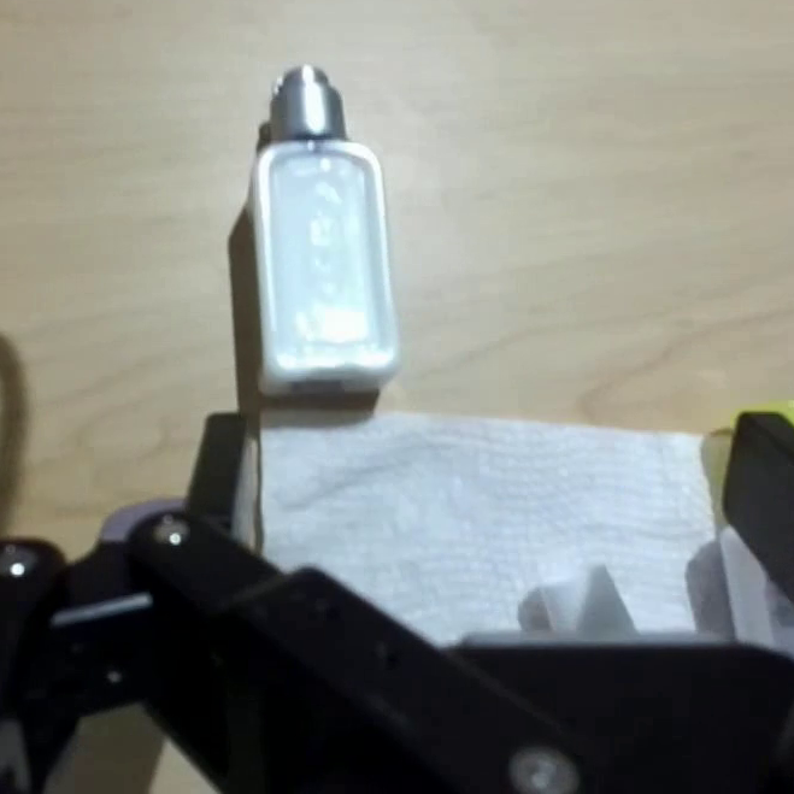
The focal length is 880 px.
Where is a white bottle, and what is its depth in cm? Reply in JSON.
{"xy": [317, 181], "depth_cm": 20.1}
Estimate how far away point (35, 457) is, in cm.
20.2
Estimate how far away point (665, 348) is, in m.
0.23
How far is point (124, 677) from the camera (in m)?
0.12
